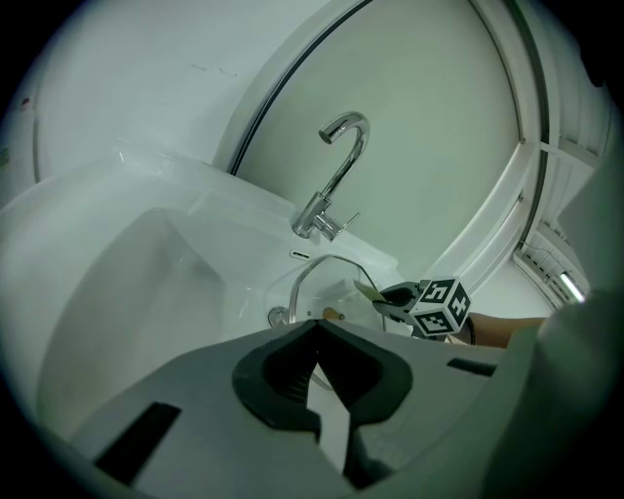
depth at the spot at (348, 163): 27.1 cm.
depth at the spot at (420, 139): 45.8 cm.
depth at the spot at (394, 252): 84.0 cm.
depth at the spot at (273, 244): 30.0 cm.
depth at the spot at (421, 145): 47.4 cm.
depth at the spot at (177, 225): 20.7 cm.
